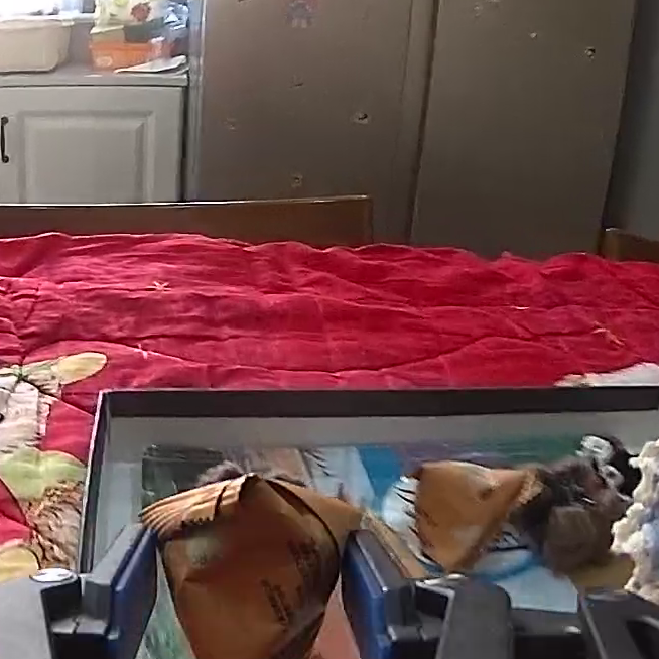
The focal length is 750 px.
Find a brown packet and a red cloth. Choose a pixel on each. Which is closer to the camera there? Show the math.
Brown packet: pixel (252, 548), depth: about 13.4 cm
Red cloth: pixel (173, 311), depth: about 51.2 cm
Compare the depths: 13.4 < 51.2
Closer to the camera: brown packet
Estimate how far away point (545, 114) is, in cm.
143.3
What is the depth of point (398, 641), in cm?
10.0
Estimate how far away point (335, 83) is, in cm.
136.9
